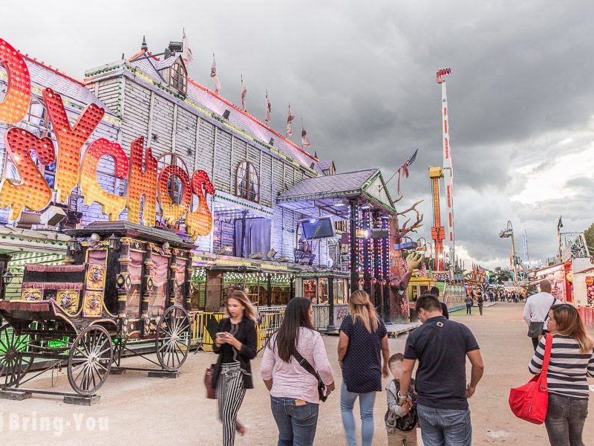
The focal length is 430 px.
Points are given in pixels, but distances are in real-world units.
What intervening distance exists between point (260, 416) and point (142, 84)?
47.5ft

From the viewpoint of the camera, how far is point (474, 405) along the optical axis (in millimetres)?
6787

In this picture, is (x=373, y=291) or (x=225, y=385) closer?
(x=225, y=385)

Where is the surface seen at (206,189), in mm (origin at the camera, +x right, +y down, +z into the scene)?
(-3503, -1315, 16632)

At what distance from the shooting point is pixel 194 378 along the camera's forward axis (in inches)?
359

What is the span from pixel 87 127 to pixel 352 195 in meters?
13.6

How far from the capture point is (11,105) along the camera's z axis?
10.3 m

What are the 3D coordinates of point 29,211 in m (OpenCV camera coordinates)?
(-7.34, -0.32, 11.84)

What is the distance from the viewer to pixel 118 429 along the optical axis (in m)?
5.72

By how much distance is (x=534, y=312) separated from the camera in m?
8.45

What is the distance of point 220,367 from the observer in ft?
13.9

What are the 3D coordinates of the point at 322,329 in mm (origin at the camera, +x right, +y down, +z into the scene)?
(1126, 4652, 18541)

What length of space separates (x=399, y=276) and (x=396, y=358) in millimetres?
21200

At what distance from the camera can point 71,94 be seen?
48.1ft

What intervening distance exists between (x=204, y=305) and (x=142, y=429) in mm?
13171

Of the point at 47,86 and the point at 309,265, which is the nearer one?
the point at 47,86

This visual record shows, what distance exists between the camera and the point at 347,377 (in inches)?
174

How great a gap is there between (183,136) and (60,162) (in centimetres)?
773

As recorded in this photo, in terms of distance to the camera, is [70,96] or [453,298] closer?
[70,96]

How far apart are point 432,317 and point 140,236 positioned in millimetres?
7061

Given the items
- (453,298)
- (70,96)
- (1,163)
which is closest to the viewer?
(1,163)

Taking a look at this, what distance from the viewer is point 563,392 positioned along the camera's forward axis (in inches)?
140

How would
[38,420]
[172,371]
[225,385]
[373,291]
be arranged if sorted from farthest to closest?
[373,291] → [172,371] → [38,420] → [225,385]
